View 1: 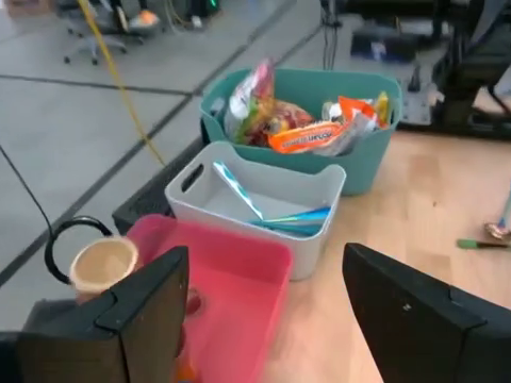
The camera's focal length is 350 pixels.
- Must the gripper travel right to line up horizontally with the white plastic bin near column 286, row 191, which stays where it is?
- Yes.
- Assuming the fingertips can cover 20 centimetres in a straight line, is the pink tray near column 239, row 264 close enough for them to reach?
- No.
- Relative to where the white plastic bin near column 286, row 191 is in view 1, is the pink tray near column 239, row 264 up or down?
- Down.
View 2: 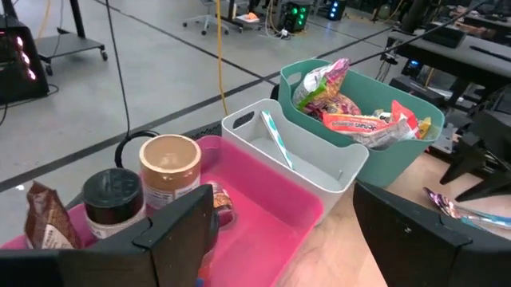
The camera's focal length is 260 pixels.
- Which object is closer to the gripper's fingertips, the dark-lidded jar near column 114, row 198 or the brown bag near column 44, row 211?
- The dark-lidded jar.
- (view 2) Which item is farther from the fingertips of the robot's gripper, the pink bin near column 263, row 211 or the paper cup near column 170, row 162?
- The pink bin.
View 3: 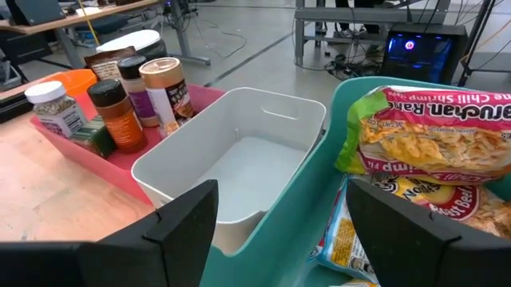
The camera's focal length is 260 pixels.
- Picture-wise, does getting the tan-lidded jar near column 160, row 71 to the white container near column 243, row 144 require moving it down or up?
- Down.
